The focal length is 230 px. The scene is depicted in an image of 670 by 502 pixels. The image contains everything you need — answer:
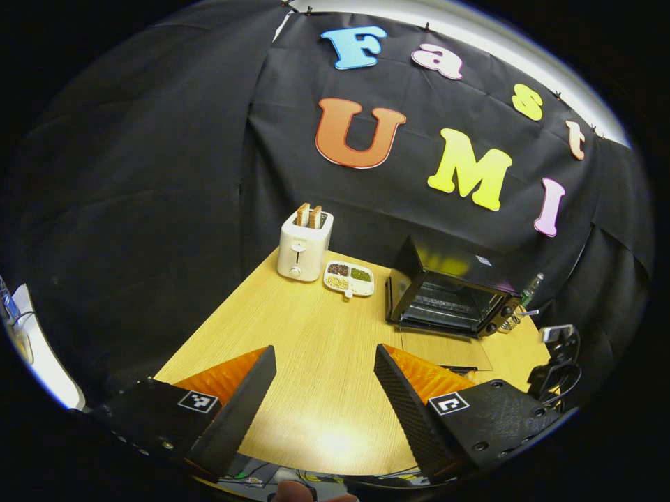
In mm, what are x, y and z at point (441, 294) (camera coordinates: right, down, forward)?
(319, 146, 602)

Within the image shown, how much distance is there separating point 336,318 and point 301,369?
0.18m

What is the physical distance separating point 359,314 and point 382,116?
2.459ft

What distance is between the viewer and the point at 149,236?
501 mm

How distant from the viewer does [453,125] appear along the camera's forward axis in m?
0.62

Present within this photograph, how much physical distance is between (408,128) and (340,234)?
532 mm

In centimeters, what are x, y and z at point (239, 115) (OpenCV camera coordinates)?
(-32.2, -52.6, 57.2)

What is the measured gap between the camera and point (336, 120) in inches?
26.35

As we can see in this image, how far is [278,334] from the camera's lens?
42.1 centimetres

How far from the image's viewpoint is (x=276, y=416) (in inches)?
9.85

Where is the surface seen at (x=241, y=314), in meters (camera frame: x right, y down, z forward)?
(-0.202, 0.155, 0.437)

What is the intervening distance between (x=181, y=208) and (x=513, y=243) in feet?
4.21

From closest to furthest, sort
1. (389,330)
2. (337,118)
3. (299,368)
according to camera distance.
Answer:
(299,368), (389,330), (337,118)

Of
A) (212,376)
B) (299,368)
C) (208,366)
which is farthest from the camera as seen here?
(299,368)

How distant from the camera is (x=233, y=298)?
0.47 m

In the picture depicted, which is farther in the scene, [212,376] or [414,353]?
[414,353]

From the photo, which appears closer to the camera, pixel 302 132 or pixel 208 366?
pixel 208 366

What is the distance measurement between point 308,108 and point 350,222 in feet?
1.70

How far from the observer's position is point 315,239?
1.767 feet

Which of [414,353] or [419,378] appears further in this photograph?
[414,353]

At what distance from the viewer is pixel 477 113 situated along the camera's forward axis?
0.56 m

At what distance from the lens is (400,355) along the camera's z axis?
123mm

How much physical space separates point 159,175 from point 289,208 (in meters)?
0.49
